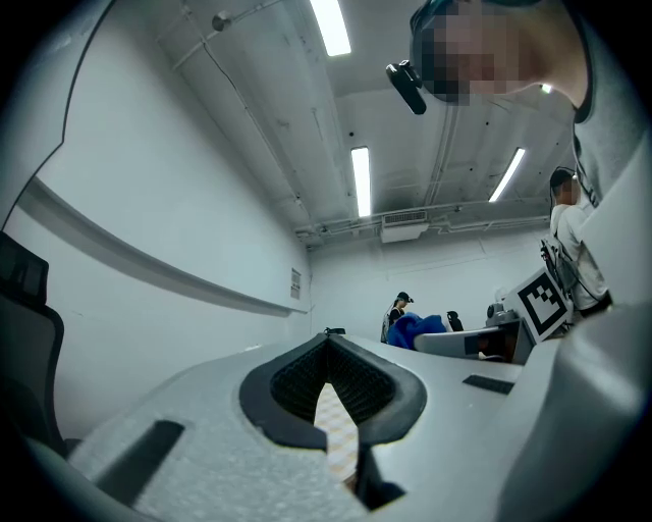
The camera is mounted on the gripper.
Q1. How far away does the spot at pixel 375,273 sit from the point where this was shot? Answer in a sentence.
A1. It's about 10.7 feet away.

Q2. Estimate the distance from the camera to the spot at pixel 385,280. Tell me briefly.
A2. Maybe 10.4 feet.

Q3. Is it the spot at pixel 325,137 or the spot at pixel 214,337 that's farther from the camera? Tell me briefly.
A3. The spot at pixel 325,137, I'd say.

Q4. From the camera, how far is the spot at pixel 324,314? Tell me briefly.
A4. Estimated at 10.4 feet.

Q5. nearer the camera? the spot at pixel 305,201 or the spot at pixel 229,347
Answer in a sentence.
A5. Pretty sure it's the spot at pixel 229,347.

